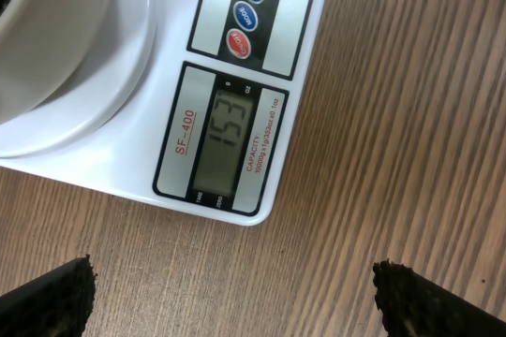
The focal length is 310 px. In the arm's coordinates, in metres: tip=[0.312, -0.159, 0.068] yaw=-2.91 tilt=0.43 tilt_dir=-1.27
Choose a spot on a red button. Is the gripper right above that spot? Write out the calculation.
Red button: pixel (238, 42)
Spot straight below the gripper: (245, 224)
Error right in the picture ≈ -0.004 m
Error up in the picture ≈ 0.096 m
Picture right, in the arm's axes = (cos(yaw), sin(yaw)) = (cos(-2.91), sin(-2.91)) = (-0.973, -0.230)
Picture up, in the arm's axes = (-sin(yaw), cos(yaw)) = (0.230, -0.973)
Move = error right · picture right + error up · picture up = -0.004 · (-0.973, -0.230) + 0.096 · (0.230, -0.973) = (0.026, -0.092) m
New position = tip + move = (0.312, -0.159) + (0.026, -0.092) = (0.338, -0.251) m
Distance to move = √(0.026² + (-0.092)²) = 0.096 m
Lined up (within 0.02 m)? 0.096 ≥ 0.02, so no
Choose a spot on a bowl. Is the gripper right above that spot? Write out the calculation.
Bowl: pixel (30, 51)
Spot straight below the gripper: (245, 224)
Error right in the picture ≈ -0.055 m
Error up in the picture ≈ 0.065 m
Picture right, in the arm's axes = (cos(yaw), sin(yaw)) = (cos(-2.91), sin(-2.91)) = (-0.973, -0.230)
Picture up, in the arm's axes = (-sin(yaw), cos(yaw)) = (0.230, -0.973)
Move = error right · picture right + error up · picture up = -0.055 · (-0.973, -0.230) + 0.065 · (0.230, -0.973) = (0.068, -0.051) m
New position = tip + move = (0.312, -0.159) + (0.068, -0.051) = (0.380, -0.210) m
Distance to move = √(0.068² + (-0.051)²) = 0.085 m
Lined up (within 0.02 m)? 0.085 ≥ 0.02, so no
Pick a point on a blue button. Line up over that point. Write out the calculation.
Blue button: pixel (245, 14)
Spot straight below the gripper: (245, 224)
Error right in the picture ≈ -0.001 m
Error up in the picture ≈ 0.110 m
Picture right, in the arm's axes = (cos(yaw), sin(yaw)) = (cos(-2.91), sin(-2.91)) = (-0.973, -0.230)
Picture up, in the arm's axes = (-sin(yaw), cos(yaw)) = (0.230, -0.973)
Move = error right · picture right + error up · picture up = -0.001 · (-0.973, -0.230) + 0.110 · (0.230, -0.973) = (0.026, -0.107) m
New position = tip + move = (0.312, -0.159) + (0.026, -0.107) = (0.338, -0.266) m
Distance to move = √(0.026² + (-0.107)²) = 0.110 m
Lined up to begin with (within 0.02 m)? 0.110 ≥ 0.02, so no
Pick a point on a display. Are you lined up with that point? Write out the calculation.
Display: pixel (230, 116)
Spot straight below the gripper: (245, 224)
Error right in the picture ≈ -0.008 m
Error up in the picture ≈ 0.059 m
Picture right, in the arm's axes = (cos(yaw), sin(yaw)) = (cos(-2.91), sin(-2.91)) = (-0.973, -0.230)
Picture up, in the arm's axes = (-sin(yaw), cos(yaw)) = (0.230, -0.973)
Move = error right · picture right + error up · picture up = -0.008 · (-0.973, -0.230) + 0.059 · (0.230, -0.973) = (0.021, -0.056) m
New position = tip + move = (0.312, -0.159) + (0.021, -0.056) = (0.333, -0.215) m
Distance to move = √(0.021² + (-0.056)²) = 0.060 m
Lined up (within 0.02 m)? 0.060 ≥ 0.02, so no
